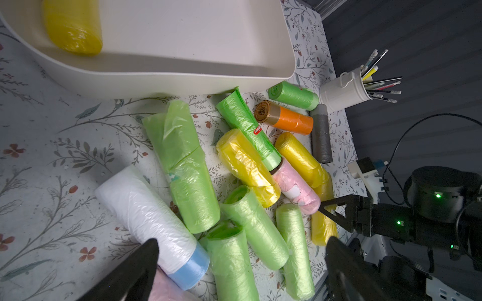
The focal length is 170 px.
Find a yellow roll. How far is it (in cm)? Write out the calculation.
Position in the image: (240, 157)
Endpoints: (238, 178), (261, 159)
Apparent span = sqrt((261 - 238)^2 + (178 - 159)^2) = 30 px
True span: about 4.7 cm
Distance = focal length * true span / apparent span = 170 * 4.7 / 30 = 26.6 cm
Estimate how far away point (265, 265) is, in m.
0.276
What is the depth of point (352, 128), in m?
0.657
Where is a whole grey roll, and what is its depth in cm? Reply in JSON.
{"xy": [320, 133], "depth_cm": 42.9}
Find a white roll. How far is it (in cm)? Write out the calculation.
Position in the image: (126, 193)
Endpoints: (111, 177), (185, 263)
Apparent span = sqrt((185 - 111)^2 + (263 - 177)^2) = 113 px
True span: about 11.6 cm
Distance = focal length * true span / apparent span = 170 * 11.6 / 113 = 17.5 cm
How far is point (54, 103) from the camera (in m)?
0.179
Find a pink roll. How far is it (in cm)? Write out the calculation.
Position in the image: (297, 190)
Endpoints: (285, 196), (304, 180)
Apparent span = sqrt((304 - 285)^2 + (196 - 180)^2) = 25 px
True span: about 4.6 cm
Distance = focal length * true span / apparent span = 170 * 4.6 / 25 = 31.3 cm
